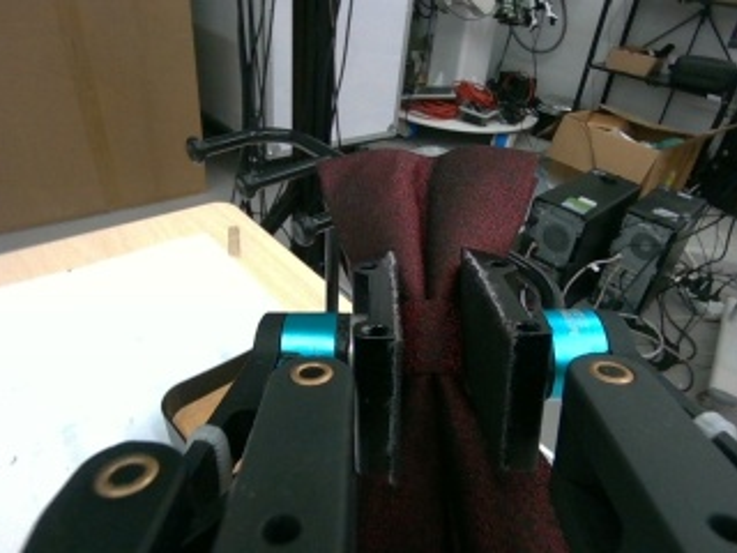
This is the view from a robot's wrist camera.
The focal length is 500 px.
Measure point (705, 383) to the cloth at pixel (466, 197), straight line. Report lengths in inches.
approx. 60.9 in

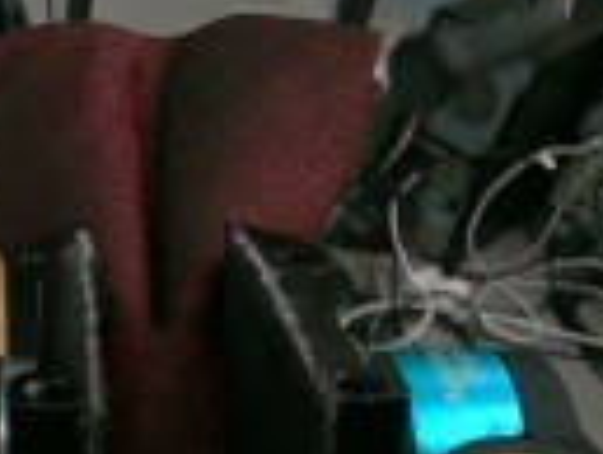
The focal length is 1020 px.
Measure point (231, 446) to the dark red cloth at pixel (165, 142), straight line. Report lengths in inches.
approx. 1.7 in

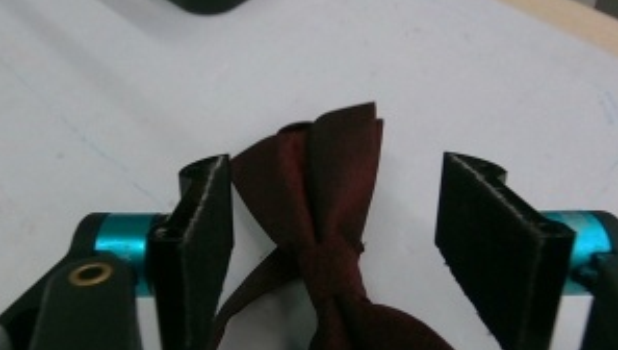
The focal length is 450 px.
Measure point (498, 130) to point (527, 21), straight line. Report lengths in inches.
approx. 3.2 in

